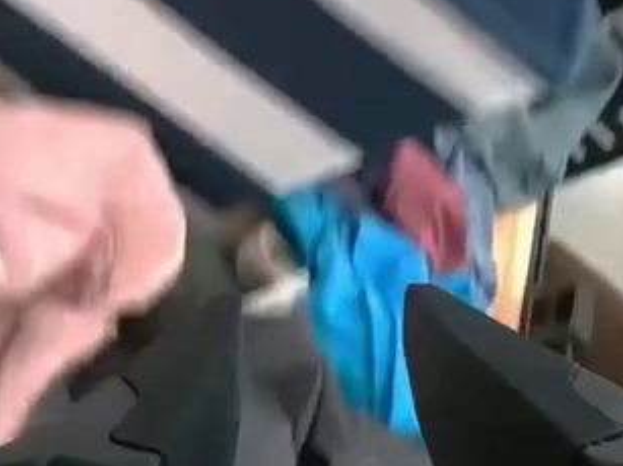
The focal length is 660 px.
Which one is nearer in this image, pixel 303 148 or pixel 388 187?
pixel 303 148

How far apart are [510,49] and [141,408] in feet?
0.666

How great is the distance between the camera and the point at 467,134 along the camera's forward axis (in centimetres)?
52.6

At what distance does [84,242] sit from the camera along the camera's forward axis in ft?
1.069

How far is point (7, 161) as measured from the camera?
29.4cm

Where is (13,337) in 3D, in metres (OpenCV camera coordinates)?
(-0.139, 0.049, 0.297)

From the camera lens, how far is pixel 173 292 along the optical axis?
0.345m

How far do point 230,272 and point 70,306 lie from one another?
0.099 m

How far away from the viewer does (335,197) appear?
1.460 feet

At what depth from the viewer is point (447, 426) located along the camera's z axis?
90mm

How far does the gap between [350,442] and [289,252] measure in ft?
0.370

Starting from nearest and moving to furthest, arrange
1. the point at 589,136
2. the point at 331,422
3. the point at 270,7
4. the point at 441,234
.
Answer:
the point at 270,7
the point at 331,422
the point at 441,234
the point at 589,136

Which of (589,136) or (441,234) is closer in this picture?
(441,234)

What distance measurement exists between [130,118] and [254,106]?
0.078 m

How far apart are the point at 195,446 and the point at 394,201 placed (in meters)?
0.387

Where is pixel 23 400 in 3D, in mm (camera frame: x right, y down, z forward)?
(-126, 73, 280)

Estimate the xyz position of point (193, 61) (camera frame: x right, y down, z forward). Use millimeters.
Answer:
(-52, -76, 284)

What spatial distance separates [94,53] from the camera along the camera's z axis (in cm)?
30.1

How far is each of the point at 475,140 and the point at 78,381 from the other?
357 mm

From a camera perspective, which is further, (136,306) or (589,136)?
(589,136)

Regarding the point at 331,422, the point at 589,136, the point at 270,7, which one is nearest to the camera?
the point at 270,7

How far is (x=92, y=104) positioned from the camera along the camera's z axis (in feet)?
1.108

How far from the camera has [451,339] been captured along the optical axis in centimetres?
8.7
